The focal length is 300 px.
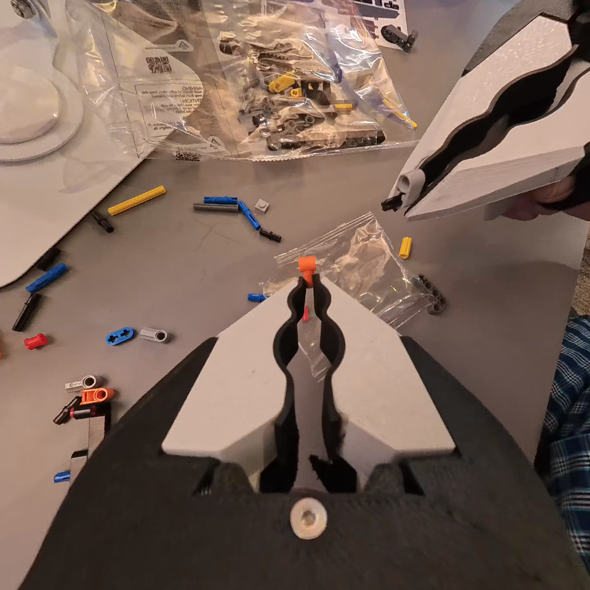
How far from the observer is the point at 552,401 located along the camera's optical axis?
9.33 inches

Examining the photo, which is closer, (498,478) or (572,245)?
(498,478)

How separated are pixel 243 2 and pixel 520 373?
39.6cm

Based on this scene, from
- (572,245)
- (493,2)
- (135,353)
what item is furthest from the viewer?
(493,2)

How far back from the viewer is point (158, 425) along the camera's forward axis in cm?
6.8

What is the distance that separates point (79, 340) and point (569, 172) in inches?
10.21

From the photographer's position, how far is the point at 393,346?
0.292ft

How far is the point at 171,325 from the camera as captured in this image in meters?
0.197

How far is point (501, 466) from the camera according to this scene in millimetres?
56

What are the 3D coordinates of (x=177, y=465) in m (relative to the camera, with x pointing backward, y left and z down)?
(-0.060, 0.024, 0.035)

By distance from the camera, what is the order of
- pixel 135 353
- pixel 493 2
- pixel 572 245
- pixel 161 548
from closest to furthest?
pixel 161 548, pixel 135 353, pixel 572 245, pixel 493 2

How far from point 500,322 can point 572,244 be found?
0.398 feet

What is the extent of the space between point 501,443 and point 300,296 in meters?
0.081

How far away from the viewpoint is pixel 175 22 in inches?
10.58

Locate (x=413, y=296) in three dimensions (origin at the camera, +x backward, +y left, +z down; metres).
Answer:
(-0.227, -0.092, 0.002)

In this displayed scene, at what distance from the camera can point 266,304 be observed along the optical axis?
11.1 centimetres

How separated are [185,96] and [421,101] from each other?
0.215 metres

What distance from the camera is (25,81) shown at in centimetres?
22.4

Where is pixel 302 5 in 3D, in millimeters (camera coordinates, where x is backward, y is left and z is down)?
(-302, -8, -275)

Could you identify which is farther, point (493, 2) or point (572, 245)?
point (493, 2)

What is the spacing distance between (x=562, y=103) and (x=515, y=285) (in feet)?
0.556

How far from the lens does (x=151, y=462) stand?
0.061 metres
